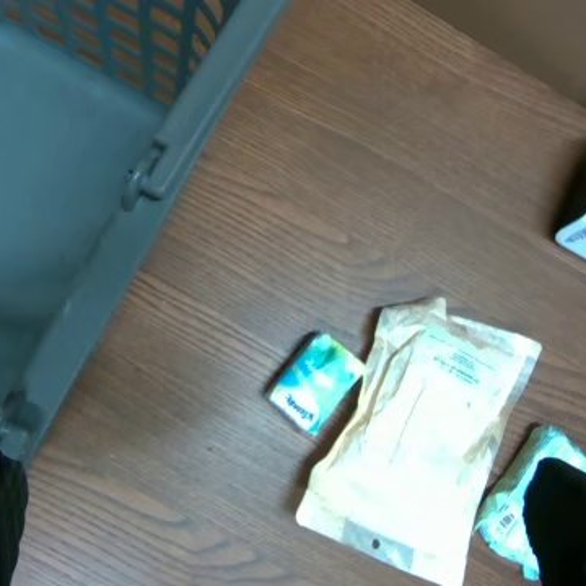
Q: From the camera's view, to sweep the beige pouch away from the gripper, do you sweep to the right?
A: yes
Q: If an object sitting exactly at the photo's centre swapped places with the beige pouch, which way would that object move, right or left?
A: right
